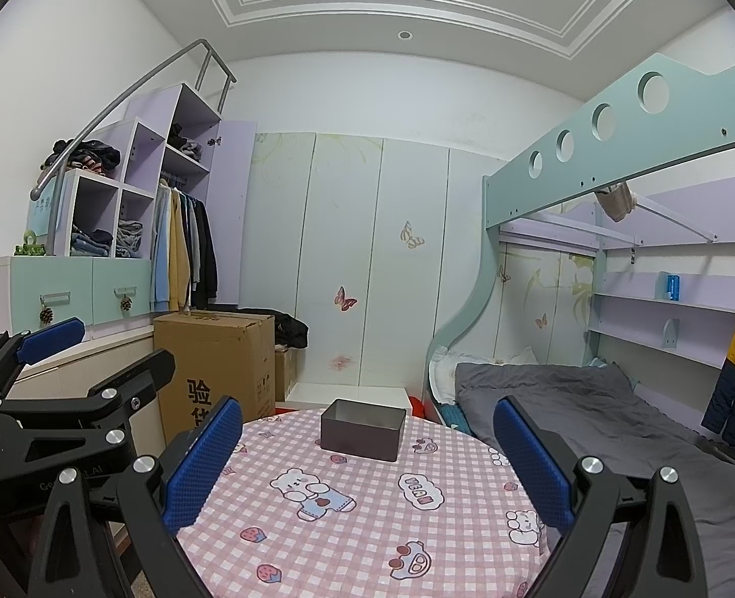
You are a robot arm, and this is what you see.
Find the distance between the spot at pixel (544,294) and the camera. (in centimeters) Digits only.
175.6
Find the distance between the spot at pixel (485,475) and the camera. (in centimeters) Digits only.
45.6
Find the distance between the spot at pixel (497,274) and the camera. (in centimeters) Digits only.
175.1
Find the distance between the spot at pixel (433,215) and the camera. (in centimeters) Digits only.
173.6
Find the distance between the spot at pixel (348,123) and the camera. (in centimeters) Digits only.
171.3
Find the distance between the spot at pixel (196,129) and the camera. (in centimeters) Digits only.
157.3
